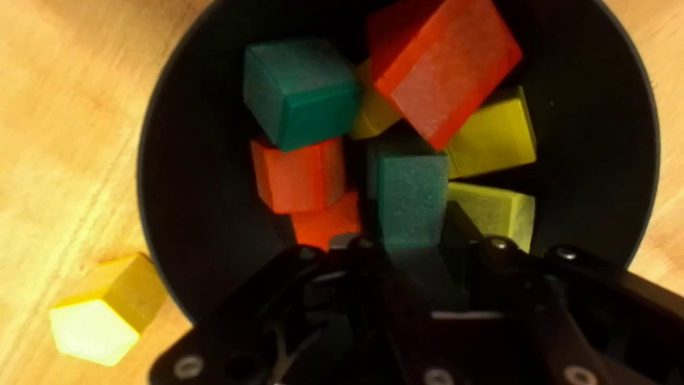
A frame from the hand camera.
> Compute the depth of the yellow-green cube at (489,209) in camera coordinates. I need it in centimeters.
Estimated at 16.6 centimeters.
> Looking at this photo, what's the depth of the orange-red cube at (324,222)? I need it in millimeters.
Roughly 173 millimeters from the viewpoint.
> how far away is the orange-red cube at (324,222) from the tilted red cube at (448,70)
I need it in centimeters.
Roughly 8.1 centimeters in a straight line.
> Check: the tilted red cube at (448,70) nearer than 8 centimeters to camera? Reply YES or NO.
NO.
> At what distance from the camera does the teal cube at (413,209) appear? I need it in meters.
Depth: 0.158 meters.
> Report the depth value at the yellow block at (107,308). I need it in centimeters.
Roughly 17.5 centimeters.
